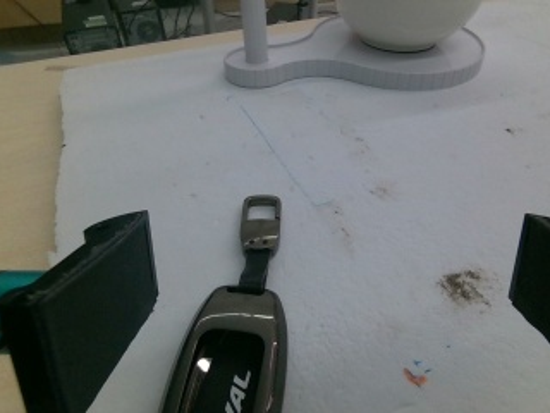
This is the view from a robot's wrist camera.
[request] Quick one: the point at <537, 171> or the point at <244, 55>, which is farther out from the camera?
[reply] the point at <244, 55>
[request] Which has the larger distance to the camera, the point at <337, 396> or the point at <476, 157>?
[reply] the point at <476, 157>
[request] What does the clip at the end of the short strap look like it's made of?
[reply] Shiny dark metal
[request] which is deeper the dark grey key fob @ <232, 357> or the white mat @ <447, 172>
[reply] the white mat
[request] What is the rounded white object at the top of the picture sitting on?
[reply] A flat, curvy-edged white base
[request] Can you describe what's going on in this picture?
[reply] A gripper with two black jaws is reaching over a table covered by a pale, stained sheet, with a key fob lying between the jaws. Farther back there's a white object with a wavy-edged base, a post and a rounded part. Dark equipment and some cables are visible in the background beyond the table.
